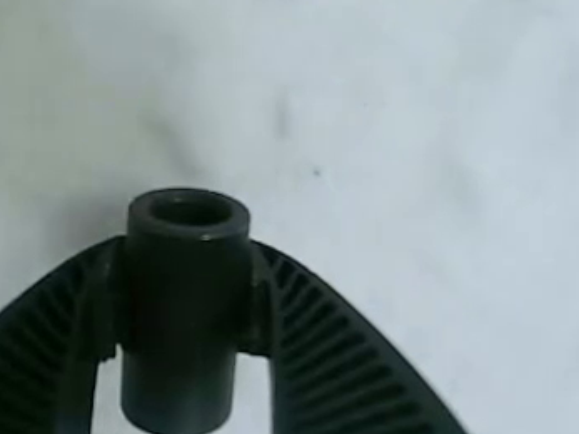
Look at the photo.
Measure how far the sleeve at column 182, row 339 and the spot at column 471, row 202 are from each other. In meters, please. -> Estimated: 0.067 meters.
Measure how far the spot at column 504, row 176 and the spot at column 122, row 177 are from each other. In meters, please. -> Estimated: 0.076 meters.
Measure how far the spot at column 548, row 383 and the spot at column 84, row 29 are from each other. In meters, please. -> Estimated: 0.123 meters.
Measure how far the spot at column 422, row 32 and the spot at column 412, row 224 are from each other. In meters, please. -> Estimated: 0.038 meters.
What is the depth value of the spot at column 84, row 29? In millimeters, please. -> Approximately 135 millimeters.
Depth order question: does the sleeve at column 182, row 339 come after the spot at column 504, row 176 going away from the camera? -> no
